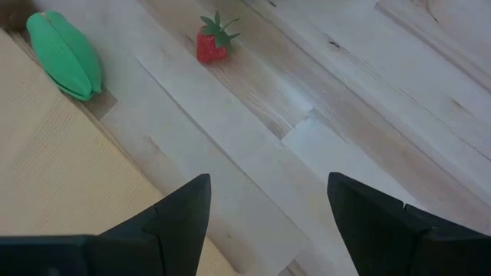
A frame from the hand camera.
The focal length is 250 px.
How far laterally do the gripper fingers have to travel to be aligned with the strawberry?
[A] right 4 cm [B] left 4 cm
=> B
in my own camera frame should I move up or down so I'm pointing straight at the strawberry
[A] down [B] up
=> B
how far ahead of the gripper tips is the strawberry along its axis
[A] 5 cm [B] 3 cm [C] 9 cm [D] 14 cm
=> D
